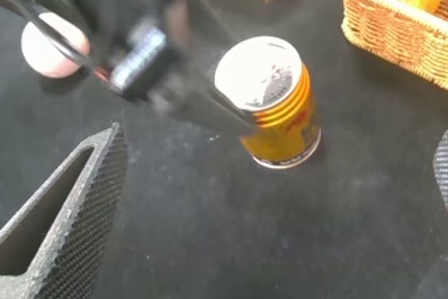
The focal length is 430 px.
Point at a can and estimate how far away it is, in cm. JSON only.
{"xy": [265, 83], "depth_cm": 28.3}
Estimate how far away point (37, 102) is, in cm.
46.4
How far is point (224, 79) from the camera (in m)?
0.293
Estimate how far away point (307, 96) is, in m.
0.296
